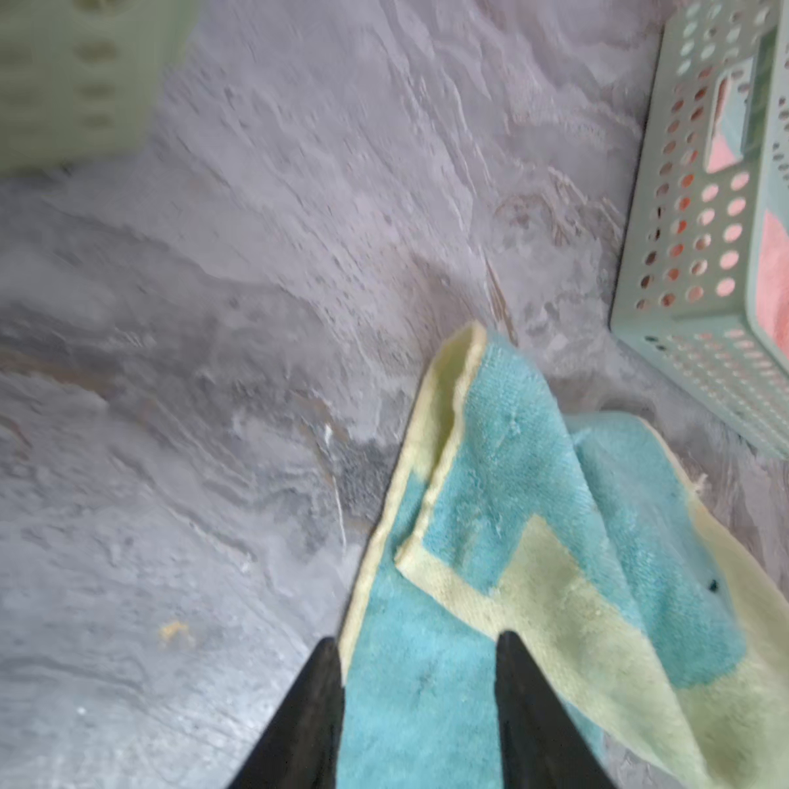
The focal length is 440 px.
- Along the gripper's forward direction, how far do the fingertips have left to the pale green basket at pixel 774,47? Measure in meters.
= 0.234
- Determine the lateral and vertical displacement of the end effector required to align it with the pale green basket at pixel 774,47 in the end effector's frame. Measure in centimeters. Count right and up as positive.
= [19.8, 14.3]
